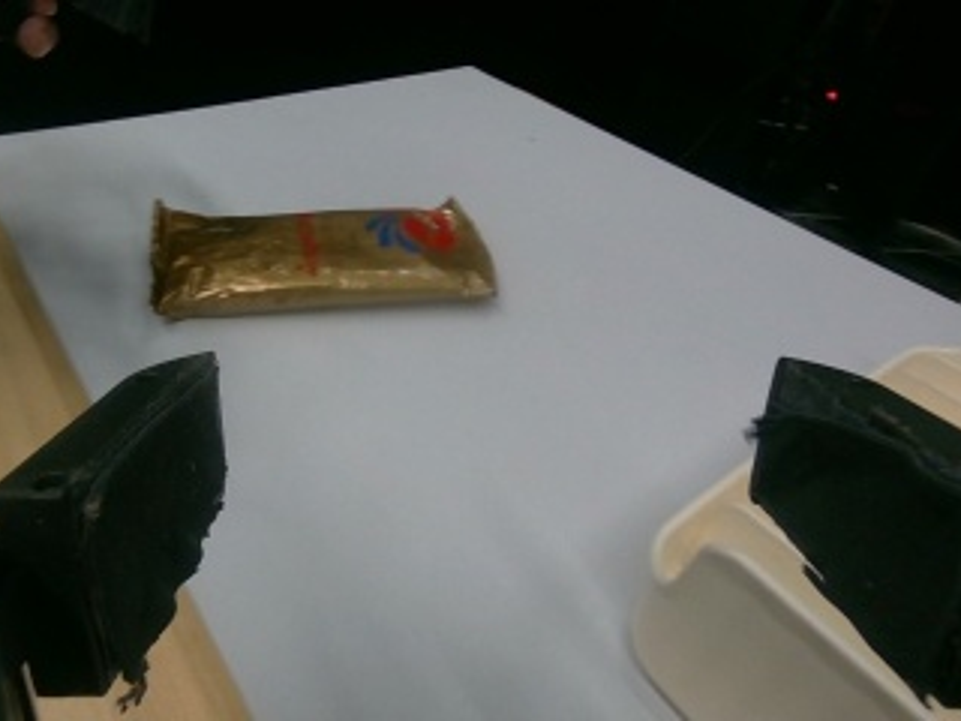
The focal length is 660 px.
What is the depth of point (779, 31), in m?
1.393
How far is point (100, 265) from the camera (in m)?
0.386
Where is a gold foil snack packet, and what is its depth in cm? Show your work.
Location: (322, 259)
Edges: (151, 260), (487, 256)
Apparent size = sqrt((487 - 151)**2 + (260 - 256)**2) = 336 px
Physical size ~ 19.1 cm
Depth = focal length * physical size / apparent size = 660 * 19.1 / 336 = 37.5 cm
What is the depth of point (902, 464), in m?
0.068
